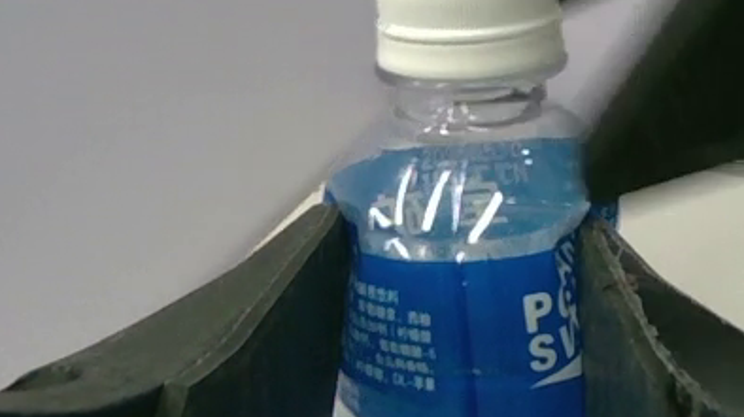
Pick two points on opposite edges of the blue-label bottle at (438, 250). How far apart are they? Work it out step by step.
Real size ≈ 3.6 cm
Endpoints: (352, 250), (578, 250)
Apparent size = 578 − 352 = 226 px
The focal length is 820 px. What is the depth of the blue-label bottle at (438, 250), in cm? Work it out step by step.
Depth = focal length × real size ÷ apparent size = 820 × 3.6 ÷ 226 = 13.1 cm
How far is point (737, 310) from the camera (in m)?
0.70
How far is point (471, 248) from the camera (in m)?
0.12
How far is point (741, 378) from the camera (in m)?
0.07
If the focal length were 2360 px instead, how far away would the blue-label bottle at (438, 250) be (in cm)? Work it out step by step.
Depth = focal length × real size ÷ apparent size = 2360 × 3.6 ÷ 226 = 37.6 cm
